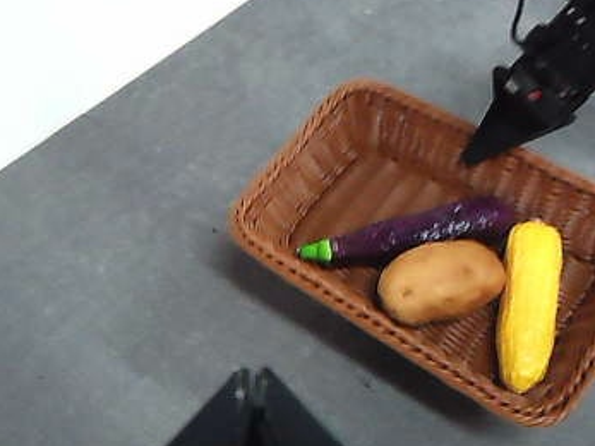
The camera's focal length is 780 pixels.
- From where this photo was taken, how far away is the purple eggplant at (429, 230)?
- 67.2 cm.
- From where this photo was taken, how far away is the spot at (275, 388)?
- 12.1 cm.
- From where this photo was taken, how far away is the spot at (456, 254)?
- 63.8 cm.
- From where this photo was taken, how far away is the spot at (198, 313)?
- 72.3 cm.
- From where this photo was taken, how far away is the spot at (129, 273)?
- 76.9 cm.
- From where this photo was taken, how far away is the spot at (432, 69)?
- 94.2 cm.
